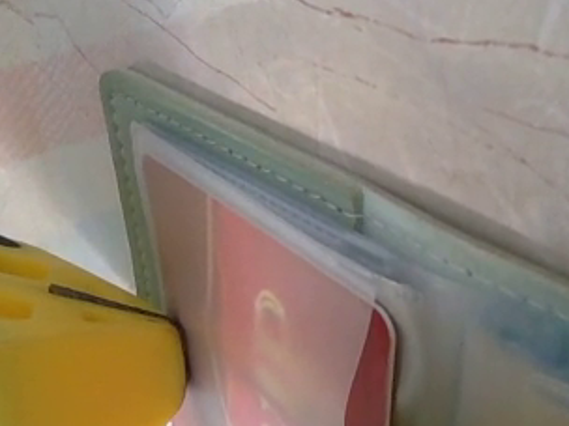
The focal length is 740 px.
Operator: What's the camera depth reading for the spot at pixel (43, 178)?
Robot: around 17.3 centimetres
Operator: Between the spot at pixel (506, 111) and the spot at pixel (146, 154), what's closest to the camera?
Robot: the spot at pixel (506, 111)
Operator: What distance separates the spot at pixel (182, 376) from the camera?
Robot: around 12.6 centimetres
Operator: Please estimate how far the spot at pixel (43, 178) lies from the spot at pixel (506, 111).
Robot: around 13.2 centimetres
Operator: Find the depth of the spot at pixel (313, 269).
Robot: around 9.7 centimetres
